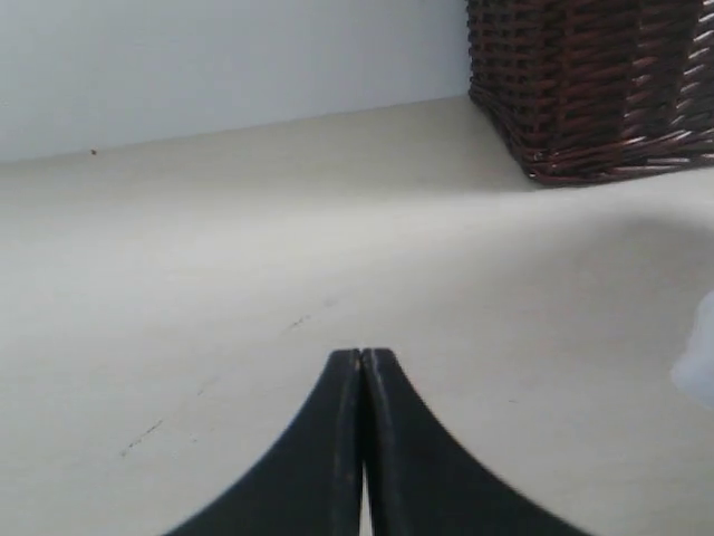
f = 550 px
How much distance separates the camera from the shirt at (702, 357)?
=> 320mm.
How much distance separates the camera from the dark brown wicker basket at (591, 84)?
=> 430mm.
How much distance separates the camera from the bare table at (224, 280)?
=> 435mm.
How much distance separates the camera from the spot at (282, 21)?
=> 609mm.
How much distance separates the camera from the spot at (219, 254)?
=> 466mm.
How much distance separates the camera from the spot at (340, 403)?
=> 91mm.
